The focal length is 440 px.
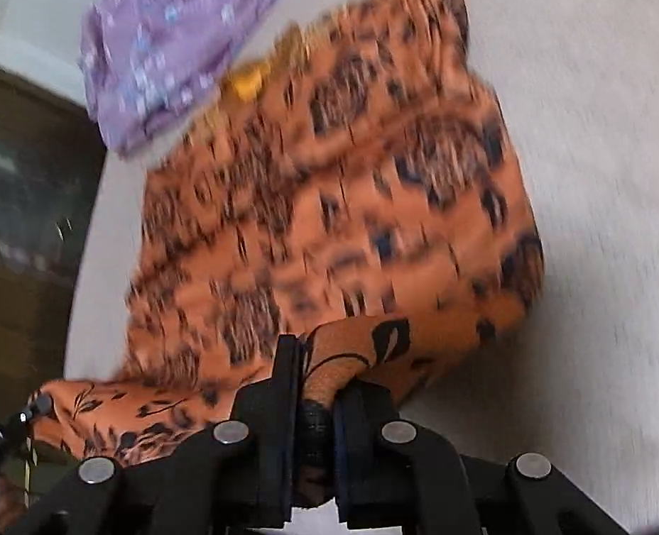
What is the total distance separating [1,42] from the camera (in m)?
0.94

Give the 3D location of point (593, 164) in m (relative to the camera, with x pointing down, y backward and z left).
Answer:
(-0.054, -0.207, -0.149)

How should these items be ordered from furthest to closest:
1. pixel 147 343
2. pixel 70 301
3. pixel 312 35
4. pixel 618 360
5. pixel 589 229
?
pixel 70 301
pixel 147 343
pixel 312 35
pixel 589 229
pixel 618 360

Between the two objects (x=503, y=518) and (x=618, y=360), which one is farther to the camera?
(x=618, y=360)

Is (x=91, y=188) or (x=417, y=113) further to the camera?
(x=91, y=188)

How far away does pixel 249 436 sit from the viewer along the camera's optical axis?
0.08 metres

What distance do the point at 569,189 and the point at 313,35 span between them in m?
0.31

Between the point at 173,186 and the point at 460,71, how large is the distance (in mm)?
378

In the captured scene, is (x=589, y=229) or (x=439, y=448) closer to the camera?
(x=439, y=448)

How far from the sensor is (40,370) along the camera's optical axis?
3.194 feet

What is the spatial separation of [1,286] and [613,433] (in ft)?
4.16

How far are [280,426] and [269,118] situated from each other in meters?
0.37

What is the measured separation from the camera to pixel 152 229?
1.706ft

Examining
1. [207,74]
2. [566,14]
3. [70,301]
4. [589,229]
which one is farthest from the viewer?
[70,301]

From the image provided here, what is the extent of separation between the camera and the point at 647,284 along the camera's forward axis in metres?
0.17

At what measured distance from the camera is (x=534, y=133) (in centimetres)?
24.0

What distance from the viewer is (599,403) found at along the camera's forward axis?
175mm

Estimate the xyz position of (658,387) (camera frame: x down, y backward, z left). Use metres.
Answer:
(0.060, -0.155, -0.154)

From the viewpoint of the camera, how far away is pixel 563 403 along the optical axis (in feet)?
0.61

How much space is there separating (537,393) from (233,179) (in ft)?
1.12

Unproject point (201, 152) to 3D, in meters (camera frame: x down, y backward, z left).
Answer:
(-0.134, -0.483, 0.150)

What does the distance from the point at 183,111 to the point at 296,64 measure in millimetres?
305

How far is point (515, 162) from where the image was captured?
0.768ft
